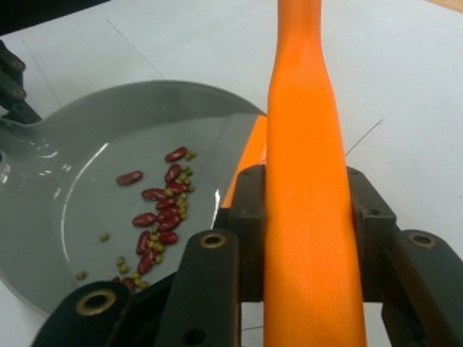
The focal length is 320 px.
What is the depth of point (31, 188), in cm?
20.5
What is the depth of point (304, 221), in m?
0.080
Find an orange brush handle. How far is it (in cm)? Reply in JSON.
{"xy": [314, 317], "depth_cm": 6.9}
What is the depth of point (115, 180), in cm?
23.0
